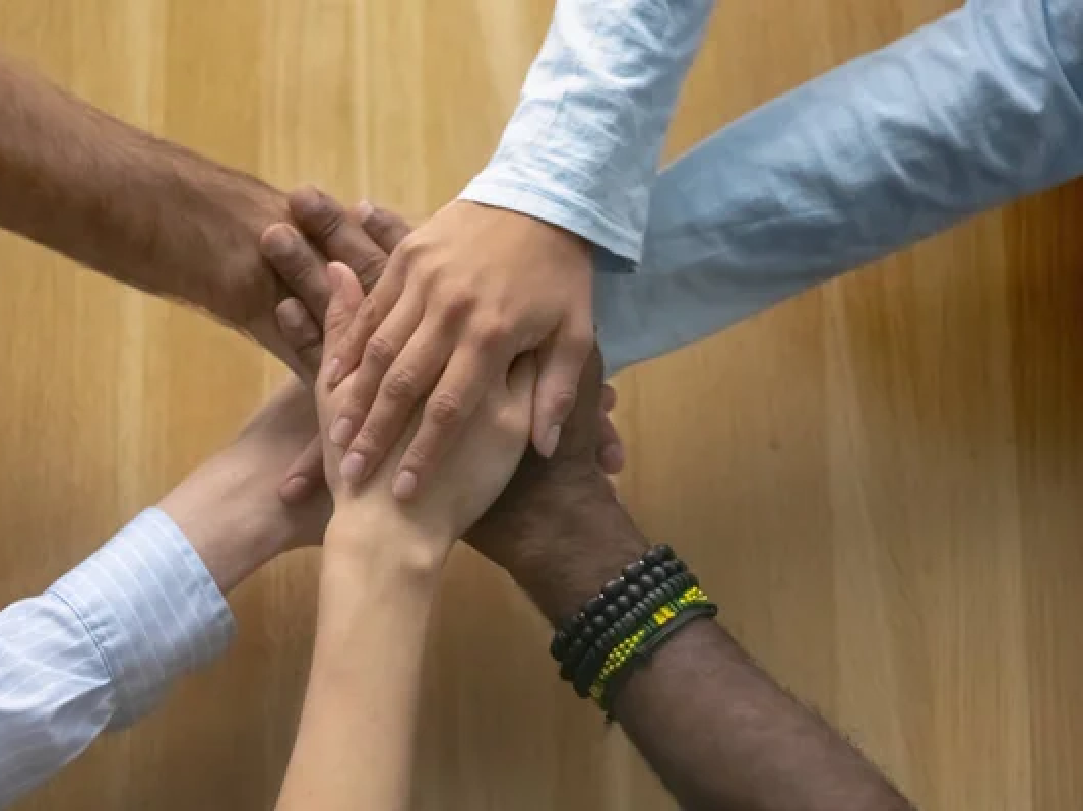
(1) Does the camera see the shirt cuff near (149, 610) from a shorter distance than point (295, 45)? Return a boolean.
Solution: True
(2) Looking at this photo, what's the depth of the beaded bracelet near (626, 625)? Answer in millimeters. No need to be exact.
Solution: Approx. 911 mm.
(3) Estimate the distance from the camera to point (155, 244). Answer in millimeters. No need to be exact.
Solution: Approx. 972 mm.
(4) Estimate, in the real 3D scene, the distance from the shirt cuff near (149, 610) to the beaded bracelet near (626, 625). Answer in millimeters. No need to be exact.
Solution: Approx. 230 mm.
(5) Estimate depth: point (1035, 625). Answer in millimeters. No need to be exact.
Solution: Approx. 1022 mm.
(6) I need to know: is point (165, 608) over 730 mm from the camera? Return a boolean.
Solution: True
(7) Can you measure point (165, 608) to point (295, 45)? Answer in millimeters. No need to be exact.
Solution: Approx. 331 mm.
